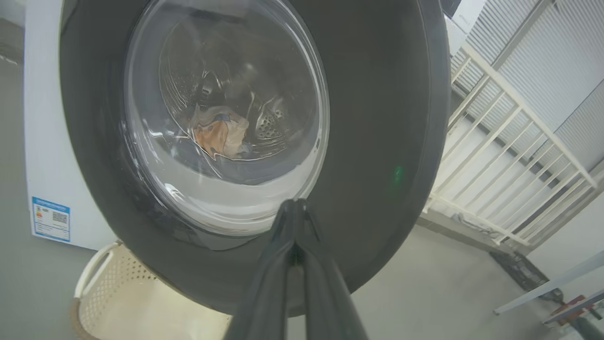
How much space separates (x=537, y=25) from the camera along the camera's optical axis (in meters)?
1.156

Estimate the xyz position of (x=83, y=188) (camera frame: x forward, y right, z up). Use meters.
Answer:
(0.388, -0.385, -0.041)

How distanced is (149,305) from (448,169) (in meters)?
1.718

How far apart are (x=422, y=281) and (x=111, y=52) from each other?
1.273 metres

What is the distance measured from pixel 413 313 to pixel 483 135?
1.231 meters

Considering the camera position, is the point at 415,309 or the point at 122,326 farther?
the point at 415,309

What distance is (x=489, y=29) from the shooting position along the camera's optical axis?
1148 millimetres

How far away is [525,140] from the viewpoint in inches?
59.64

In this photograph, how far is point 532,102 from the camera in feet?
4.581

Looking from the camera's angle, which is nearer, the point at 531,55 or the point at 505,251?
the point at 531,55

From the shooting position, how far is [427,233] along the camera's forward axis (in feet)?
4.955

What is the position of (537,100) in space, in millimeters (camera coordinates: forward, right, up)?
(1391, 1521, 418)

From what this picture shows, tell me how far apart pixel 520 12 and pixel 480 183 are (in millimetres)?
1080

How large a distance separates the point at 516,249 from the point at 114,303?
296.9 cm

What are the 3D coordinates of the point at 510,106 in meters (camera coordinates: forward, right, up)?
(1.365, 1.301, 0.362)

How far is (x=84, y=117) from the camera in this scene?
0.262 m

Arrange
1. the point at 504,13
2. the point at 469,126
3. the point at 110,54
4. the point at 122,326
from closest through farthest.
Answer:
the point at 110,54 < the point at 122,326 < the point at 504,13 < the point at 469,126

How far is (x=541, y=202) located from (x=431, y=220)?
3.857 feet

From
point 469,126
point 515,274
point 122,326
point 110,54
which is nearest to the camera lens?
point 110,54

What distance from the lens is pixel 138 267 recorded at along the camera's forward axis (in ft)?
1.531

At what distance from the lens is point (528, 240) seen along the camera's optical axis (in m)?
2.040

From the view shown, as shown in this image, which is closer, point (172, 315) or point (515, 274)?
point (172, 315)

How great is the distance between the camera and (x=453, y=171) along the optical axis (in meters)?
1.555
